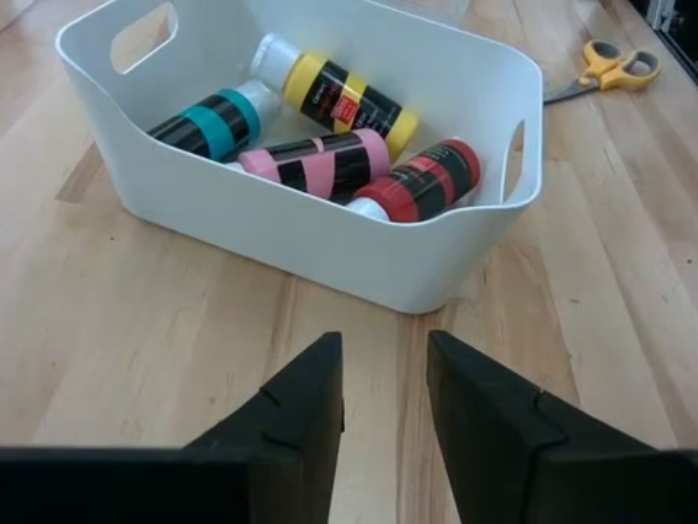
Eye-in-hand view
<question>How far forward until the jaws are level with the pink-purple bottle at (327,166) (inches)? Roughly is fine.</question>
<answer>5 inches</answer>
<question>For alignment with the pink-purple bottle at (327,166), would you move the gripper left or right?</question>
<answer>Left</answer>
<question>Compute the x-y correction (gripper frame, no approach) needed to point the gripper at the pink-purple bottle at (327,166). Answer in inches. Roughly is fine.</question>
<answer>Left by 1 inch; up by 1 inch</answer>
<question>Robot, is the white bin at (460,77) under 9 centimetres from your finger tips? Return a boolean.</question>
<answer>False</answer>
